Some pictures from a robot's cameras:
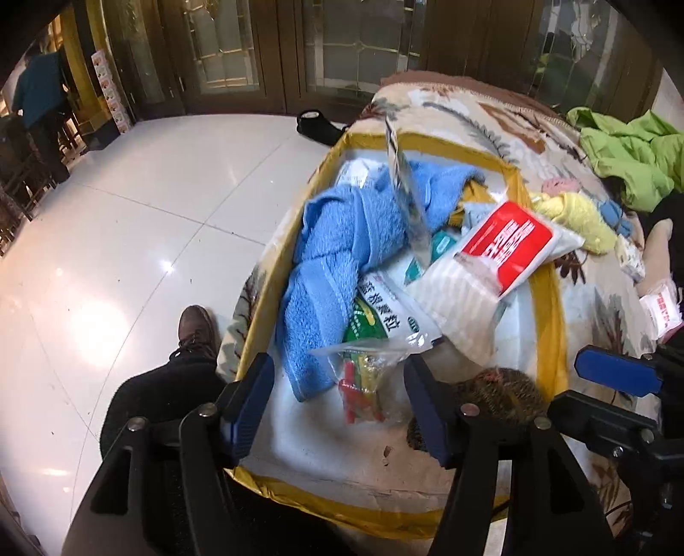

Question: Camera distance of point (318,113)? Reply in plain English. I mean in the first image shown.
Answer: The scene depth at point (318,113) is 36.1 inches.

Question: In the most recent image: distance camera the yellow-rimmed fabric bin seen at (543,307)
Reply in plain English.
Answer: The camera is separated from the yellow-rimmed fabric bin seen at (543,307) by 5.9 inches.

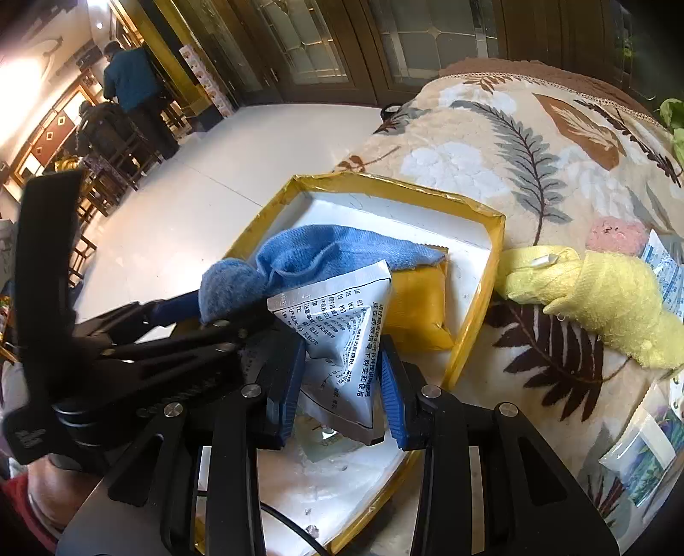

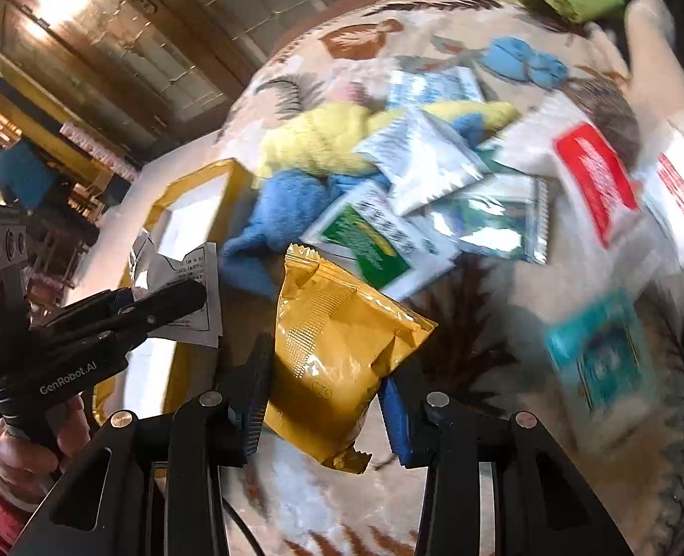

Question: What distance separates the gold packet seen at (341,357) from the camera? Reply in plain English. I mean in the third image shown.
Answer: The gold packet seen at (341,357) has a depth from the camera of 3.7 inches.

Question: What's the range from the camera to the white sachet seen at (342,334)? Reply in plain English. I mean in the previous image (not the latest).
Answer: The z-distance from the camera to the white sachet seen at (342,334) is 4.5 inches.

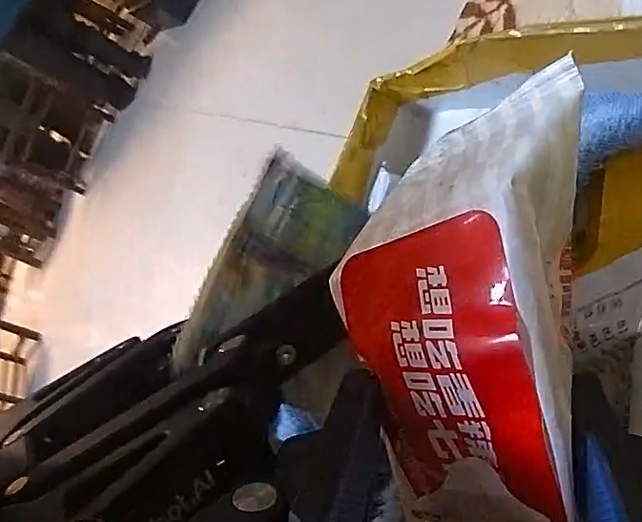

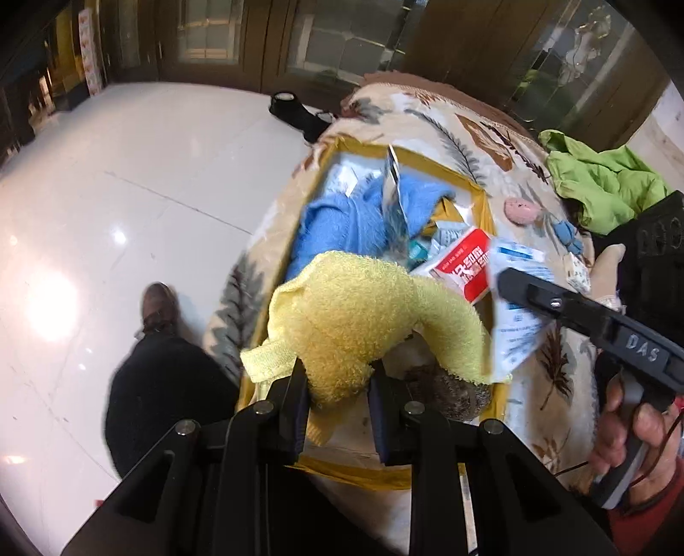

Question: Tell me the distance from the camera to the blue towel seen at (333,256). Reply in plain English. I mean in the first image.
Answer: The camera sees the blue towel seen at (333,256) at a depth of 6.4 inches.

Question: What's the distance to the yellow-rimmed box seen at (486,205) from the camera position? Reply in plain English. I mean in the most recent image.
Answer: Along the camera's viewing axis, the yellow-rimmed box seen at (486,205) is 10.0 inches out.

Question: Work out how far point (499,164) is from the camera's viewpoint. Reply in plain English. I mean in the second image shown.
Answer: The range from the camera to point (499,164) is 7.8 inches.

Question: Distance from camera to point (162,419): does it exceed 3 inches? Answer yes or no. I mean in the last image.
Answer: yes

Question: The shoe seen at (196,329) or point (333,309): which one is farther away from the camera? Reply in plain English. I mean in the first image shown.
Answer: Of the shoe seen at (196,329) and point (333,309), the one sitting further away is the shoe seen at (196,329).

